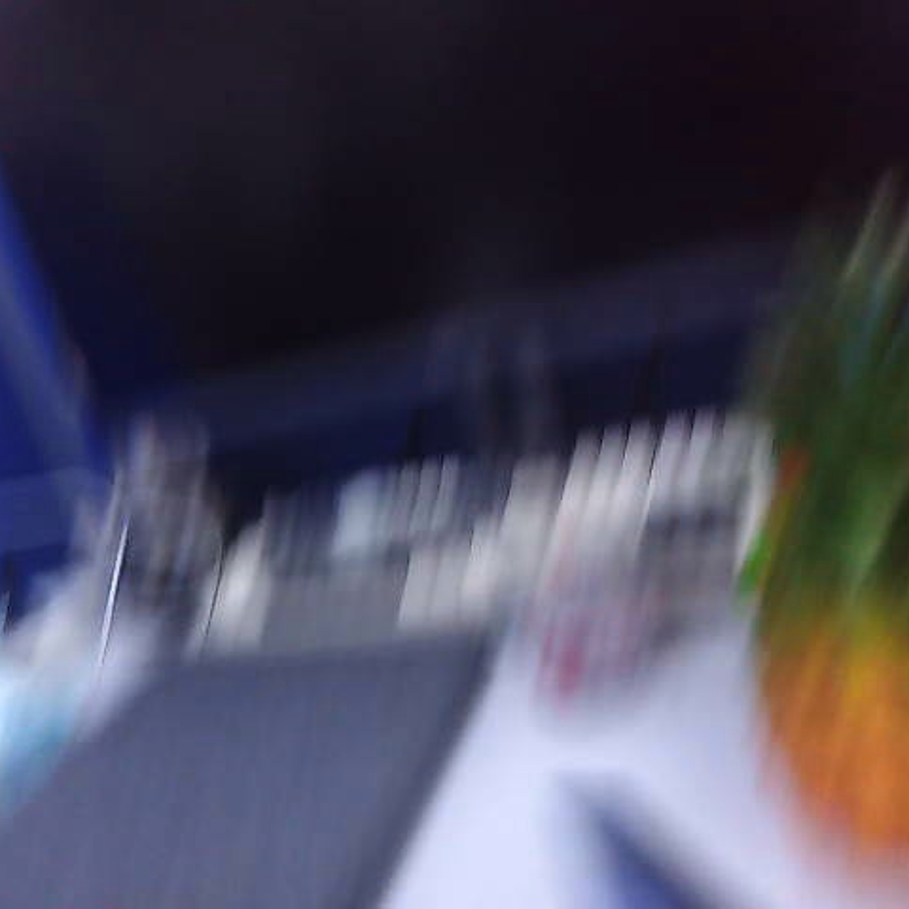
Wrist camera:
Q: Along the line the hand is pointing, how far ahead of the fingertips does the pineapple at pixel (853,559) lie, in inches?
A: It's 7.2 inches.
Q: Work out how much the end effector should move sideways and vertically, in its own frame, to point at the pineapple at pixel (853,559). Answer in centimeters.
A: Shift 18.1 centimeters right and 11.1 centimeters down.
